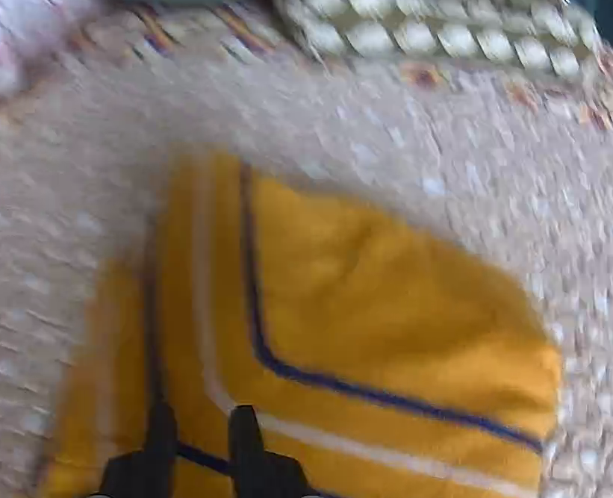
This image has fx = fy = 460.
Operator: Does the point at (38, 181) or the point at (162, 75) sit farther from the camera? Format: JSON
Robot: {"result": "point at (162, 75)"}
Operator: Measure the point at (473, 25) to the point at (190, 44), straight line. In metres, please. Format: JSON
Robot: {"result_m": 0.346}
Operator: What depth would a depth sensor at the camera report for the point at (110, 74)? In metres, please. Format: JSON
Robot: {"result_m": 0.447}
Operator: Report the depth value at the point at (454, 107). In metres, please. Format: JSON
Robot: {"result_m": 0.429}
